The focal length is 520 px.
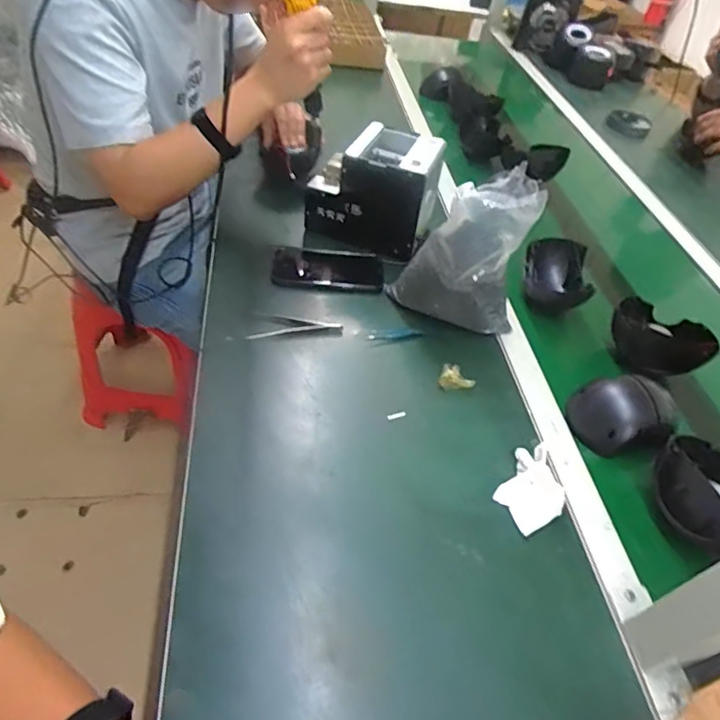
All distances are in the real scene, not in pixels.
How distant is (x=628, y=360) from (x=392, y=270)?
36.2 cm

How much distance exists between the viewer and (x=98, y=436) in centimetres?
138.9

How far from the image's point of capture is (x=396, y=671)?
430mm

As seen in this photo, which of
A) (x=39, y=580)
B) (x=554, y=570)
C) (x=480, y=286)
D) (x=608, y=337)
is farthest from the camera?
(x=39, y=580)

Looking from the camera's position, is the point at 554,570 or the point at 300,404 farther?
the point at 300,404

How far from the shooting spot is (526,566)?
50.1cm

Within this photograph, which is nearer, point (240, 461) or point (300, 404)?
point (240, 461)

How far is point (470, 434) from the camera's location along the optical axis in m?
0.603

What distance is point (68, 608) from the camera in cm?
113.8

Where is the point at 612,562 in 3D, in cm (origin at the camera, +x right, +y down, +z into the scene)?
(25.0, 20.0, 51.6)

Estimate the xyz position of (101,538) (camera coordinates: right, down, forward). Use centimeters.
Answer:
(-60.1, 41.4, 121.1)

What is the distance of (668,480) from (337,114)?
1.320m

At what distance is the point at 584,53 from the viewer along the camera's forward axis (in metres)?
1.532

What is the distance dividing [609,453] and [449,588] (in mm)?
275

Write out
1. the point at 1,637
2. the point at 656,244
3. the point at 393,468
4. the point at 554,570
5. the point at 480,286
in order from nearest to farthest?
the point at 1,637 < the point at 554,570 < the point at 393,468 < the point at 480,286 < the point at 656,244

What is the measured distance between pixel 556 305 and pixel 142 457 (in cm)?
109.7

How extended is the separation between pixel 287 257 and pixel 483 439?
385mm

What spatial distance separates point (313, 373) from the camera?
63.5 cm

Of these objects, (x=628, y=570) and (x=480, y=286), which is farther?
(x=480, y=286)

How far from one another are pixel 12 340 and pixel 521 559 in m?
1.712

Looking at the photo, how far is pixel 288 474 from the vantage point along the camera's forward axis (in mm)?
536

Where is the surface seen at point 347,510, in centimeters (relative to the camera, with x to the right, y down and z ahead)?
(-1.3, 15.0, 52.0)

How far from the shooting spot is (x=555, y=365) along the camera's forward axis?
2.630ft
